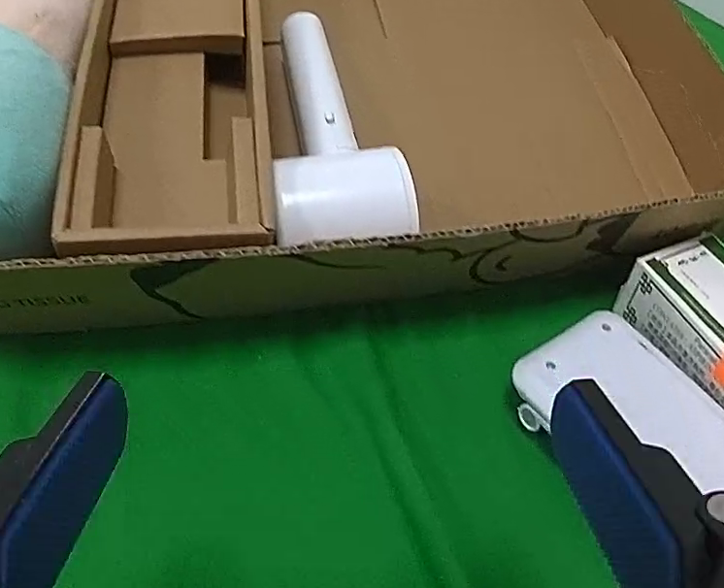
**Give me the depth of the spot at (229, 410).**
8.3 in.

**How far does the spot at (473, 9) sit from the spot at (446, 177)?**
5.6 in.

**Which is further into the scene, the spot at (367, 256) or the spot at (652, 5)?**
The spot at (652, 5).

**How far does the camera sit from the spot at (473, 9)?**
13.7 in.

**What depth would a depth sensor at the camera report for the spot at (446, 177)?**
11.2 in.

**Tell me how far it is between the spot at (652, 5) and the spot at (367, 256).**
10.8 in.

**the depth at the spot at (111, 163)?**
8.5 in.

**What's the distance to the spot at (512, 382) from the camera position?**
8.4 in.

